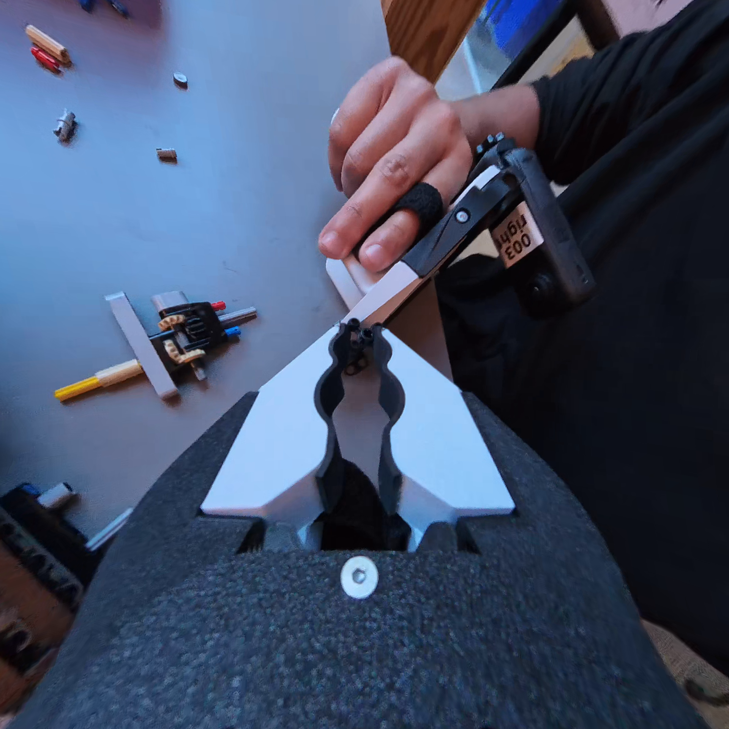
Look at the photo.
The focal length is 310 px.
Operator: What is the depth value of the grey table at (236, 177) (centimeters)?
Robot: approx. 20.1 centimeters
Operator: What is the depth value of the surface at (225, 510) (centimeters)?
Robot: approx. 6.4 centimeters
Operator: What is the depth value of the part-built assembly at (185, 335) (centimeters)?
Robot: approx. 15.4 centimeters
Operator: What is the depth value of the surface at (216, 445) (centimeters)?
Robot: approx. 7.8 centimeters
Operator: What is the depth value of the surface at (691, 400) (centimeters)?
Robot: approx. 20.5 centimeters
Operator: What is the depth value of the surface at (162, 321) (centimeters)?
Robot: approx. 14.7 centimeters
